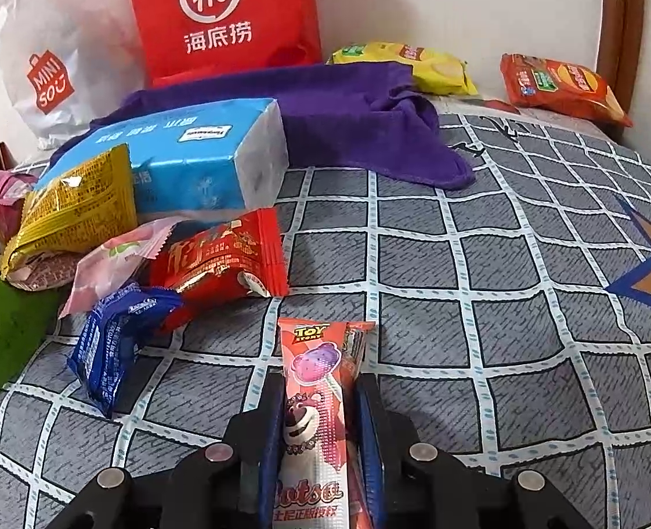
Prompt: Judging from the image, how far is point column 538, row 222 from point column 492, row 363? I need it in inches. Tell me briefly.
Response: Point column 538, row 222 and point column 492, row 363 are 4.1 in apart.

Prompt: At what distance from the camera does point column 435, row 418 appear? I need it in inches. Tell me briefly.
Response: In camera coordinates, point column 435, row 418 has a depth of 4.3 in.

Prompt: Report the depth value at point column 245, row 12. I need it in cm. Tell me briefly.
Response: The distance between the lens and point column 245, row 12 is 34.6 cm.

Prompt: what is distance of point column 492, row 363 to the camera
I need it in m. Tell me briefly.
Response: Point column 492, row 363 appears at a camera distance of 0.123 m.

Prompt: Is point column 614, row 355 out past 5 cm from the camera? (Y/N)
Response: Y

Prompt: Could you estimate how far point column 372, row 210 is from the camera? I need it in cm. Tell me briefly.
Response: Seen from the camera, point column 372, row 210 lies at a depth of 20.1 cm.

